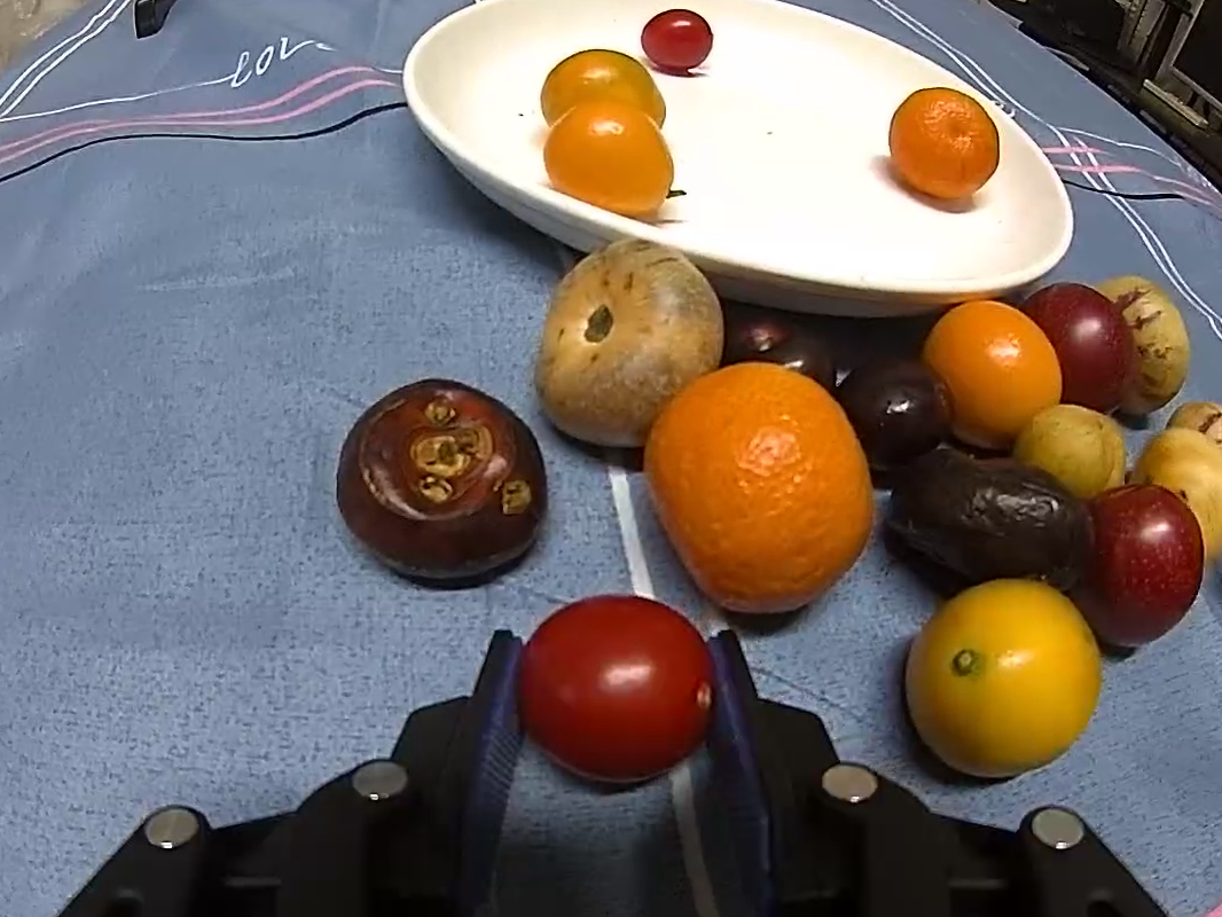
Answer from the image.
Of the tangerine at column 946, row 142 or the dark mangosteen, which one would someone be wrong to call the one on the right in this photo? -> the dark mangosteen
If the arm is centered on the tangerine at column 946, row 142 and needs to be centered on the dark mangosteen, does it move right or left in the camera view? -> left
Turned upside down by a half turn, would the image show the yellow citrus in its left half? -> yes
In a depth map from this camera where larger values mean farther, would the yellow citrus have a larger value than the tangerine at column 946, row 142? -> no
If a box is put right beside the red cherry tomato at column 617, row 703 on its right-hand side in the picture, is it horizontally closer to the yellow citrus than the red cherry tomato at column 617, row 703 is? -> yes
